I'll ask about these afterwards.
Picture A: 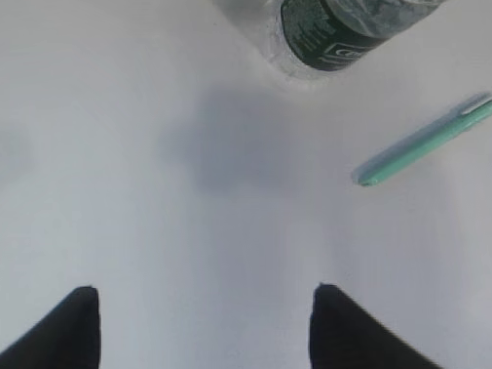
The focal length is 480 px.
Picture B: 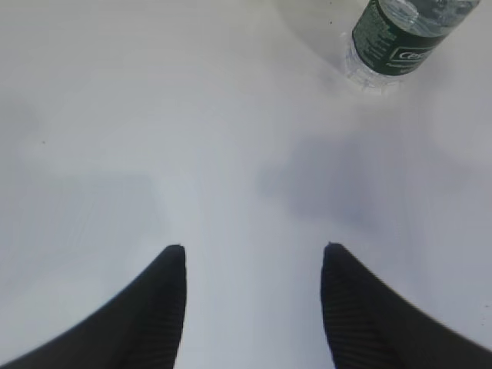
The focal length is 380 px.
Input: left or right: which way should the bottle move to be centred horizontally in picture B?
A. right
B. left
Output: B. left
